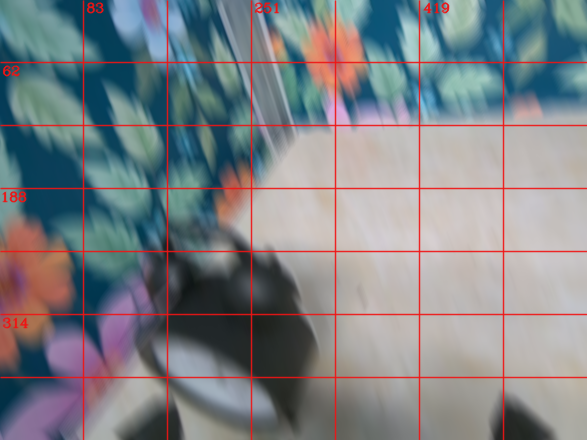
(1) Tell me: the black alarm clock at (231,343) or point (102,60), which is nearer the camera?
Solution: the black alarm clock at (231,343)
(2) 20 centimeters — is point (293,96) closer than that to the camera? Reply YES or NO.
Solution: NO
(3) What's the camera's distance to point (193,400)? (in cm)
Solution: 20.8 centimeters
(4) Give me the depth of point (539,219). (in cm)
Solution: 24.8 centimeters
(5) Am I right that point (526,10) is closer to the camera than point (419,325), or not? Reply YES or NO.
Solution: NO
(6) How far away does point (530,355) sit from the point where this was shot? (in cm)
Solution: 17.7 centimeters
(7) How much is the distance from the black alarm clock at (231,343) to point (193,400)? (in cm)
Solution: 7.8 centimeters
